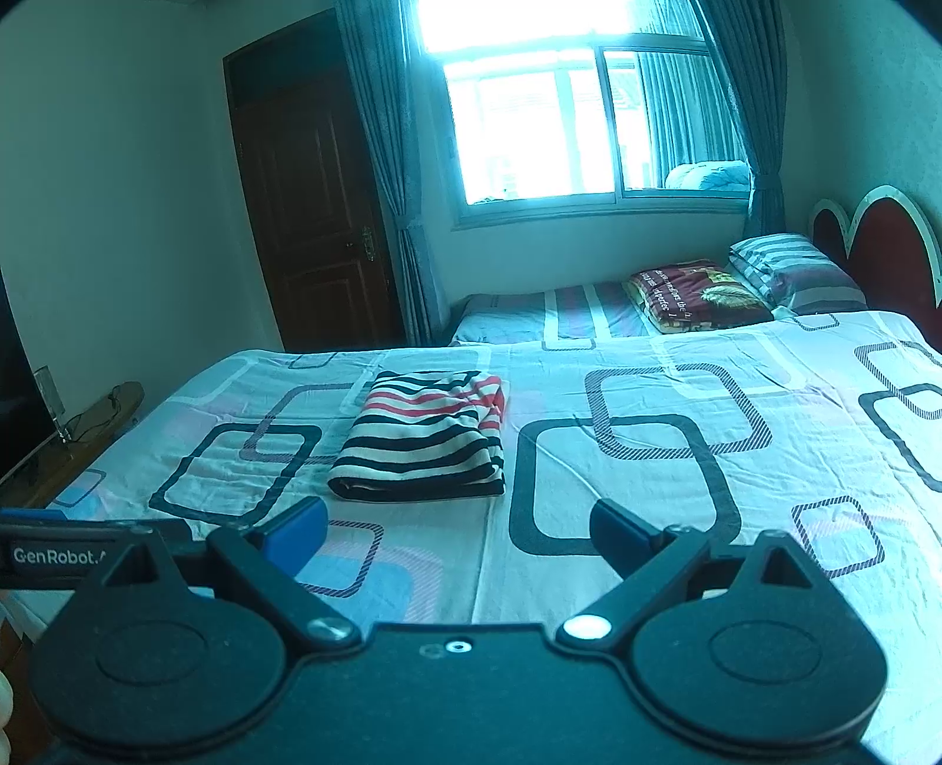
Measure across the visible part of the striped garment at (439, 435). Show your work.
Actual size ≈ 19.7 cm
Opposite edges: (348, 437), (499, 435)
Apparent size = √((499 − 348)² + (437 − 435)²) = 151 px
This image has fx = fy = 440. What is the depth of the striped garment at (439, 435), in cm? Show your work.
Distance = focal length × actual size ÷ apparent size = 440 × 19.7 ÷ 151 = 57.4 cm
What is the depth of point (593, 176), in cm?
204.4
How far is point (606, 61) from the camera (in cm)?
167.1
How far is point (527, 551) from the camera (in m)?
0.42
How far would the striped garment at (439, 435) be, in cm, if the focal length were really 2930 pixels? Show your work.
Distance = focal length × actual size ÷ apparent size = 2930 × 19.7 ÷ 151 = 382.3 cm
